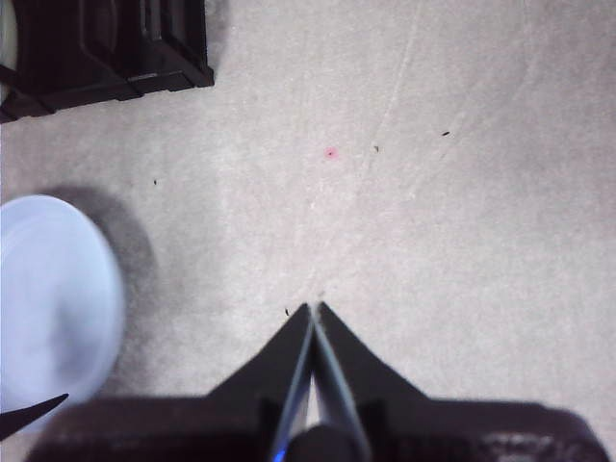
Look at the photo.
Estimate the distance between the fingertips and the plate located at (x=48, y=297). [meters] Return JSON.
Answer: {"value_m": 0.365}
